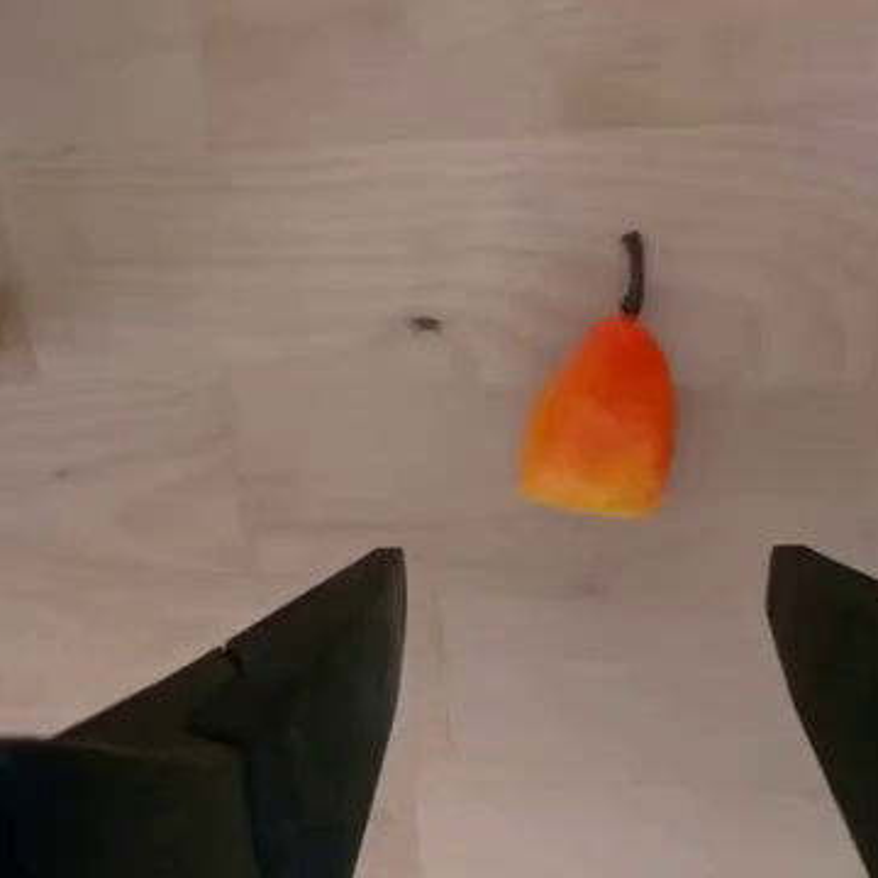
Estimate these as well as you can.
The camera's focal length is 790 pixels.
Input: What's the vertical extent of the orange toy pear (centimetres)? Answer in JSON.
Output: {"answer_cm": 2.6}
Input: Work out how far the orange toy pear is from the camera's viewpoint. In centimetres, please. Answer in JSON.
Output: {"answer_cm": 13.4}
